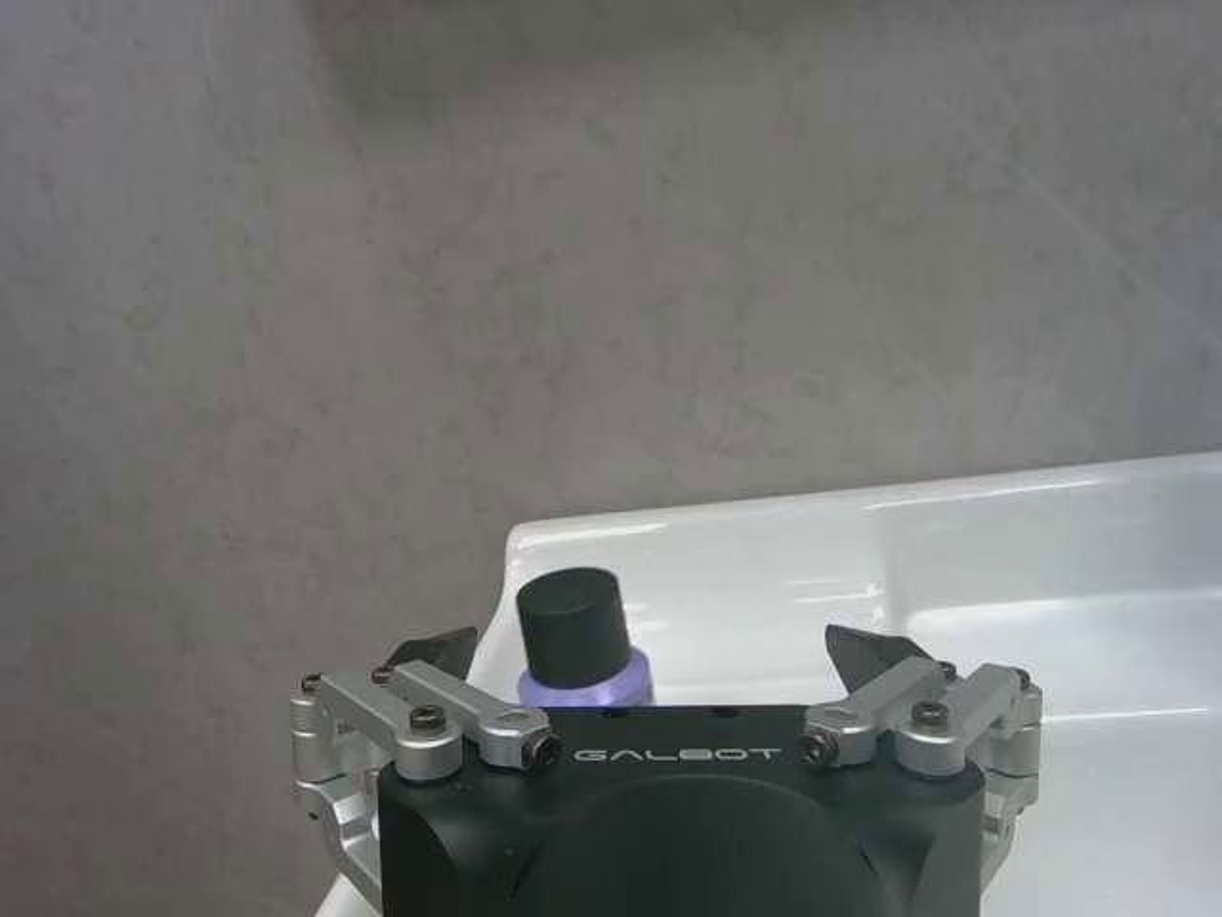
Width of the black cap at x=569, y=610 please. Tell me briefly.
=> That'd be about 3.1cm.
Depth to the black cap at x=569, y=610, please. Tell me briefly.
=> Its depth is about 21.9cm.
